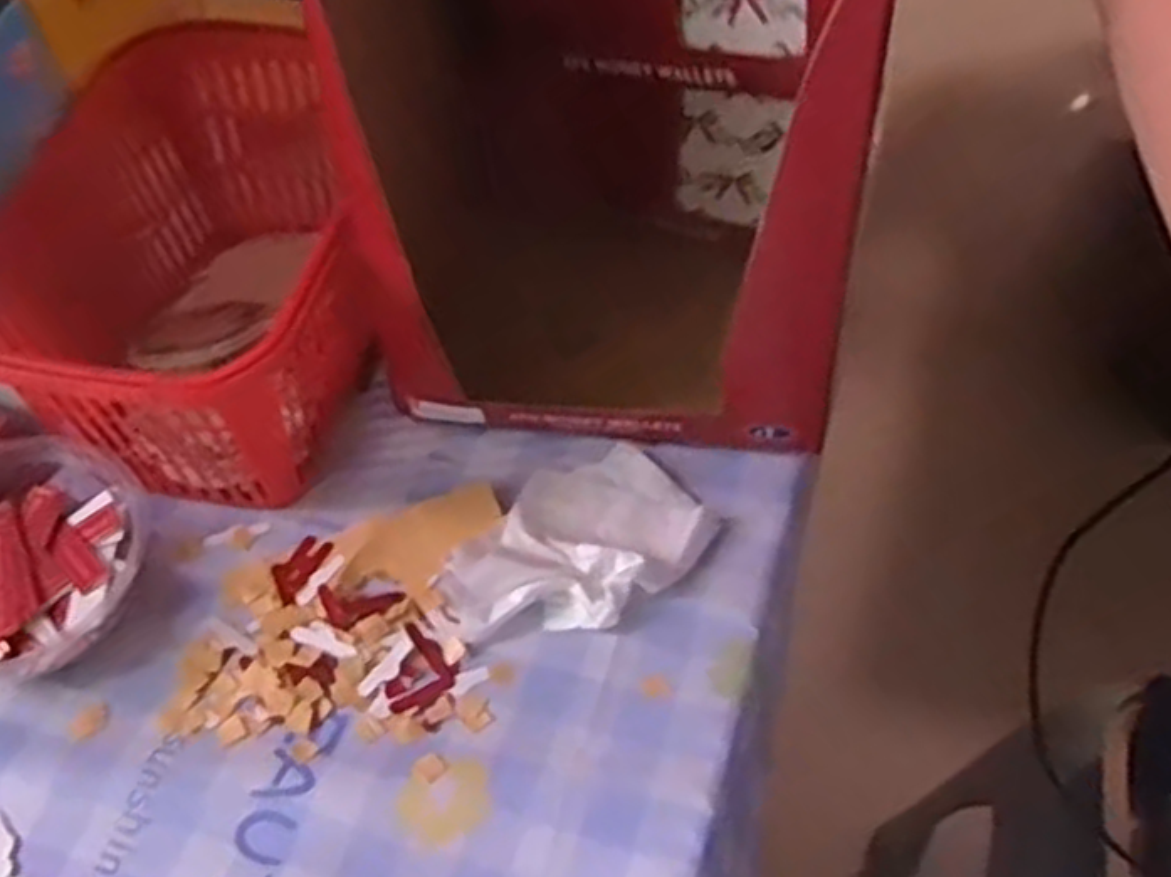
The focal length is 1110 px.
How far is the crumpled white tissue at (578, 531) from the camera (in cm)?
48.0
